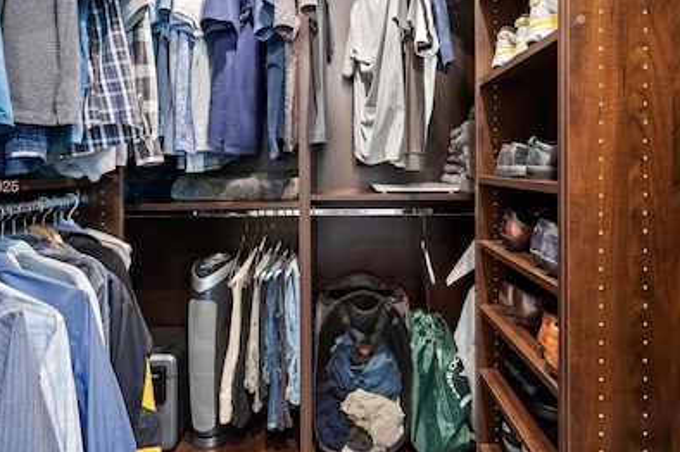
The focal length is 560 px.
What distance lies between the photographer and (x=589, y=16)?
39.1 inches

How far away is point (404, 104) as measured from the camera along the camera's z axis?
1.98 m

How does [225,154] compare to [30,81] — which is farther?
[225,154]

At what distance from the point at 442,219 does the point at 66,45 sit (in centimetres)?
165

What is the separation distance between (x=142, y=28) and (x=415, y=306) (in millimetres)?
1534

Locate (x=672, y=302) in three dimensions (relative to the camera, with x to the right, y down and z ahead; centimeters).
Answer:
(62, 14, 103)

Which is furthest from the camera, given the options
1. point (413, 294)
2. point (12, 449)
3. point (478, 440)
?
point (413, 294)

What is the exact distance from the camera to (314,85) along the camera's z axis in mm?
1989

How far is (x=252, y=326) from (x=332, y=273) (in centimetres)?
54

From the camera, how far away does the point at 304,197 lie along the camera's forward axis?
1969 mm

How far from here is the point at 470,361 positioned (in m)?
2.03

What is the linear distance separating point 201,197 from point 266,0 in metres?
0.74

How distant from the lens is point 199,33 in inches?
75.3

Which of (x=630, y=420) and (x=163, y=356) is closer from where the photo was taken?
(x=630, y=420)

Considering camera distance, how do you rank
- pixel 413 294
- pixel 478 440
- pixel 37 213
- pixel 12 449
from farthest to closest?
pixel 413 294 > pixel 478 440 > pixel 37 213 > pixel 12 449

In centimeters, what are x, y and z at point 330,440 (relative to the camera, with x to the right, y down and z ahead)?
(-3, 75, 203)

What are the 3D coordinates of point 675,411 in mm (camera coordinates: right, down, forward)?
(625, 343, 1054)

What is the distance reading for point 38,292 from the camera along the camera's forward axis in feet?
3.84

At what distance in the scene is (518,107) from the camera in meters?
1.77

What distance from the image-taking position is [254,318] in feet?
6.41

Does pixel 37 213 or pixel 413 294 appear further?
pixel 413 294

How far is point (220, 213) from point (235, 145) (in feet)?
1.00

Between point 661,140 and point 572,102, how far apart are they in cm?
18
